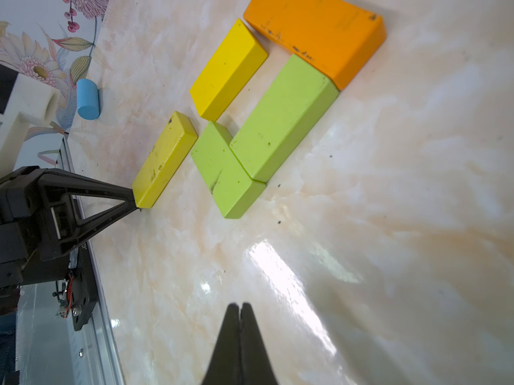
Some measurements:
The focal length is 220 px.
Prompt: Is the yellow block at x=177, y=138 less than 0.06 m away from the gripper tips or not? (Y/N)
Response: N

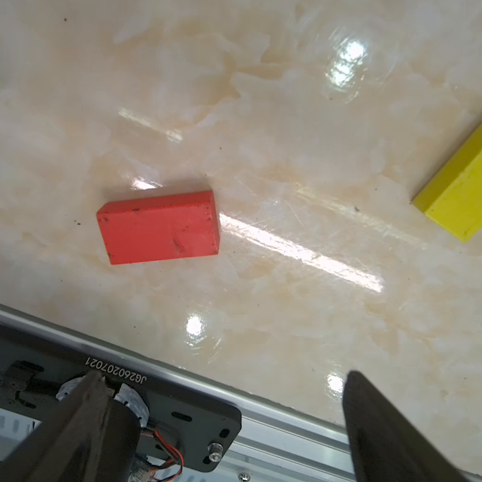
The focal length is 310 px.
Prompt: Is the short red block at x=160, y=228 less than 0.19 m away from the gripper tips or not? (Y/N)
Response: Y

